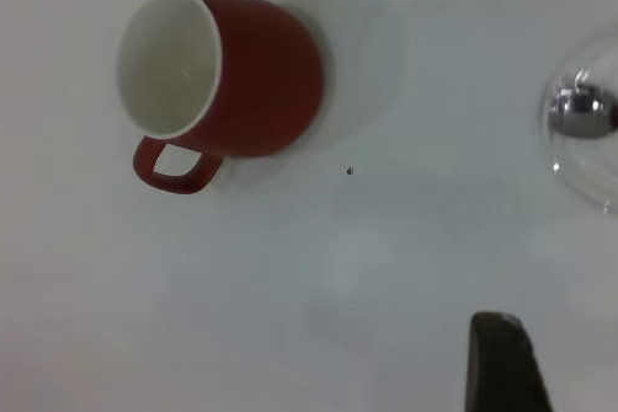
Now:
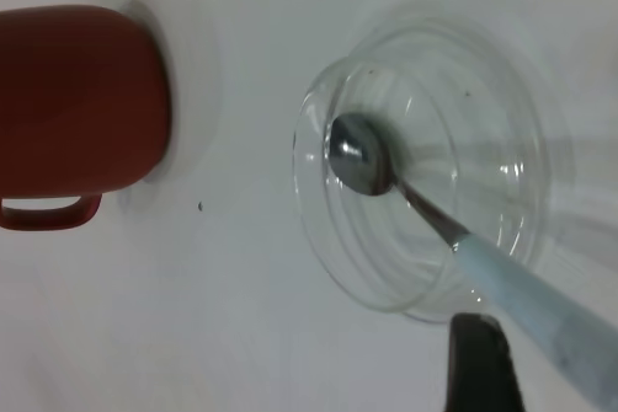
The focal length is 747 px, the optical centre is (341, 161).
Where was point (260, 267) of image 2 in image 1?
[429, 216]
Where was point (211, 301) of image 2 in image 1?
[350, 255]
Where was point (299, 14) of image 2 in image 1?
[512, 17]
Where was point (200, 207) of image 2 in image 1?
[349, 171]
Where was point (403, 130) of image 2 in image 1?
out of view
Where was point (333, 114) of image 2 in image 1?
[543, 88]
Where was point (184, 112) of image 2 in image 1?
[340, 96]
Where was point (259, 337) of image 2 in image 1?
[416, 276]
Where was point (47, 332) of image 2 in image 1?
[31, 334]
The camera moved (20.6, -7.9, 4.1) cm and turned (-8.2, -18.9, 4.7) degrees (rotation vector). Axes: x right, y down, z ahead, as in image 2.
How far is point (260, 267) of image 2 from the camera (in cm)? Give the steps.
Same point in image 1: (429, 216)
Lens distortion: small
Without the rotation = (429, 216) rotated by (8.2, 18.9, -4.7) degrees = (700, 89)
Parallax in x = 700 - 260 = 440 px
Pixels from centre = 700 - 341 = 359 px
Depth = (focal length * move right - pixels from centre * move ahead) / parallax = (747 * 20.6 - 359 * 4.1) / 440 = (15388.2 - 1471.9) / 440 = 13916.3 / 440 = 31.6 cm
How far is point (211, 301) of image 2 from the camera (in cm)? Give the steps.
Same point in image 1: (350, 255)
Lens distortion: small
Without the rotation = (350, 255) rotated by (8.2, 18.9, -4.7) degrees = (610, 138)
Parallax in x = 610 - 211 = 399 px
Pixels from centre = 610 - 341 = 269 px
Depth = (focal length * move right - pixels from centre * move ahead) / parallax = (747 * 20.6 - 269 * 4.1) / 399 = (15388.2 - 1102.9) / 399 = 14285.3 / 399 = 35.8 cm
